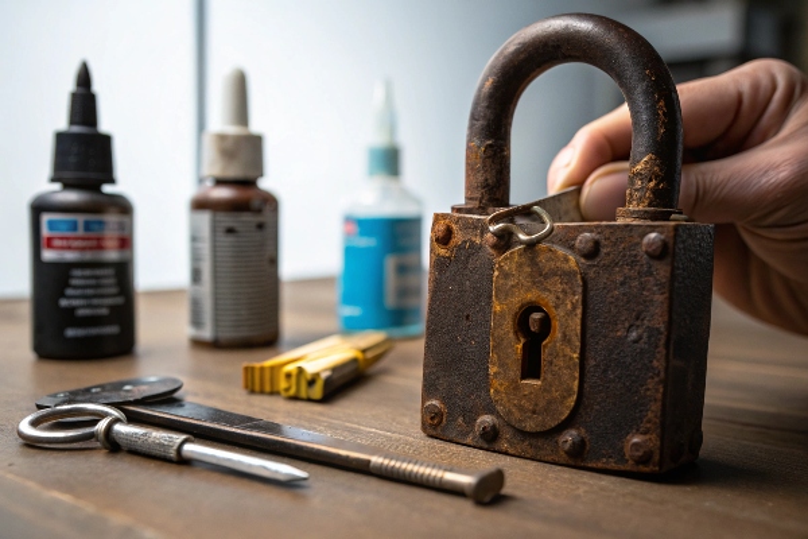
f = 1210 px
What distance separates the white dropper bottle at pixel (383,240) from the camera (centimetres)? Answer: 48.4 centimetres
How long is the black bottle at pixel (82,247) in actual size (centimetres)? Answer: 9.9 centimetres
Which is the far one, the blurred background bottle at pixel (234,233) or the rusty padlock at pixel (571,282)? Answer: The blurred background bottle
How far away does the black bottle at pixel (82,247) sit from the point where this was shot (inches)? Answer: 16.0 inches
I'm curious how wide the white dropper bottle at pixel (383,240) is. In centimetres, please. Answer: 2.9 centimetres
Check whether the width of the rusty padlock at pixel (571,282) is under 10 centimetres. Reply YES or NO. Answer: YES
